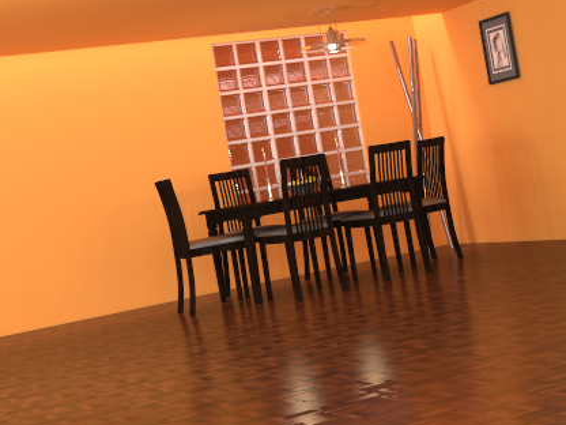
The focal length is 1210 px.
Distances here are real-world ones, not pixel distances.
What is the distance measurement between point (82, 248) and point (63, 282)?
250 millimetres

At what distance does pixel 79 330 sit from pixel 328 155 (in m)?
2.40

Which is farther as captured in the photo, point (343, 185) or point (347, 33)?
point (347, 33)

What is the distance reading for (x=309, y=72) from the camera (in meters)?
8.81

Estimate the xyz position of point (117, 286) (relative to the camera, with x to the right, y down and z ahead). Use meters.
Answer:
(-1.09, 0.48, 8.16)

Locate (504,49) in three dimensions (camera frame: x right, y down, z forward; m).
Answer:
(1.51, -1.11, 8.11)

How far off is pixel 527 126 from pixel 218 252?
2360mm

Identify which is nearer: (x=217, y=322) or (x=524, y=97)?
(x=217, y=322)

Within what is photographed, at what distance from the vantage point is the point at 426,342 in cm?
451

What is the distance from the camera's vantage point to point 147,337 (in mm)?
6353

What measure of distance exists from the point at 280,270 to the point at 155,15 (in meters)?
2.49

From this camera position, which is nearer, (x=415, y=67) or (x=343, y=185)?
(x=343, y=185)

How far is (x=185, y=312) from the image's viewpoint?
734 centimetres

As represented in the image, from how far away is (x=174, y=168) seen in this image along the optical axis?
8.35 m

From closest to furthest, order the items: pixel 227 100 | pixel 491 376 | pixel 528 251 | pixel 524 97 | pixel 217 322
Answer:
pixel 491 376 → pixel 217 322 → pixel 528 251 → pixel 524 97 → pixel 227 100

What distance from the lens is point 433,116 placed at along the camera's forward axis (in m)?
9.13

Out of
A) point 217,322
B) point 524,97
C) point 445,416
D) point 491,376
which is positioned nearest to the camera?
point 445,416

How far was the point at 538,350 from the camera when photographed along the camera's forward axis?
3.92 meters

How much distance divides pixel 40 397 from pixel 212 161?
3.79m

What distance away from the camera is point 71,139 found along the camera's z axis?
8.08 m

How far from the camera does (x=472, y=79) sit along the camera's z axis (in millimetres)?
8559

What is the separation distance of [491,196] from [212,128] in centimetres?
204

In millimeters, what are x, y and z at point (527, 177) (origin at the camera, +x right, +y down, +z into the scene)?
(1665, -234, 8156)
